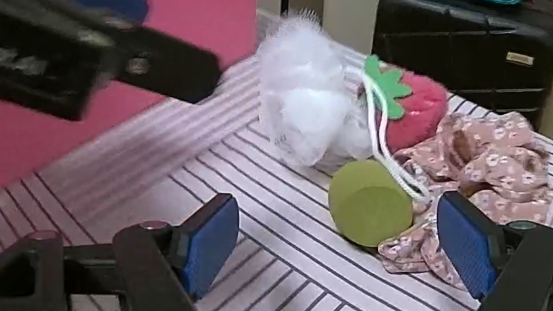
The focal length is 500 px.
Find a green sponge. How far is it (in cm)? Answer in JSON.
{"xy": [368, 202], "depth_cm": 23.0}
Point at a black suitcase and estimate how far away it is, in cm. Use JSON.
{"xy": [491, 53], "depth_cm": 85.3}
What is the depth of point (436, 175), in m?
0.25
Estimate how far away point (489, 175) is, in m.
0.22
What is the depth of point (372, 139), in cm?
26.8
